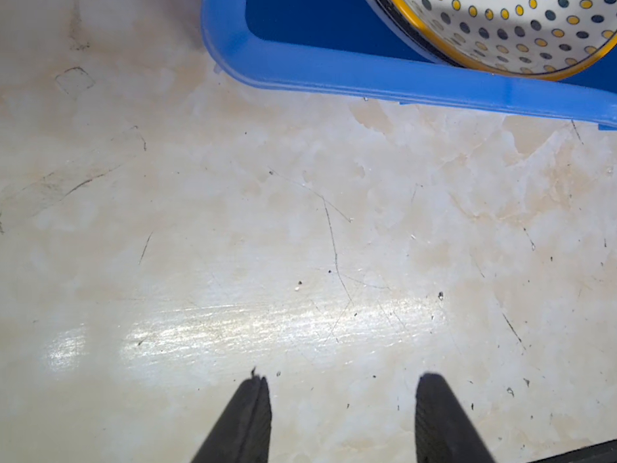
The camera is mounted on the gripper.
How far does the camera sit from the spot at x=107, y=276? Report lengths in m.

approx. 0.223 m

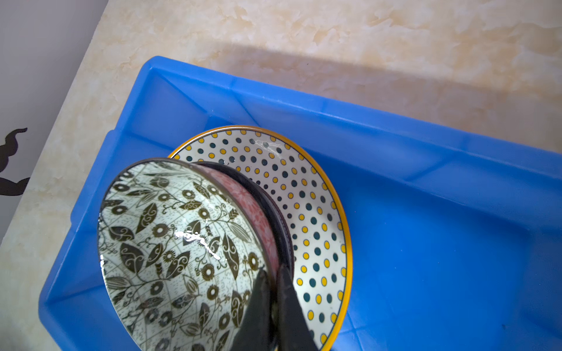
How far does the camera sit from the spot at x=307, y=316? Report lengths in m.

approx. 0.159 m

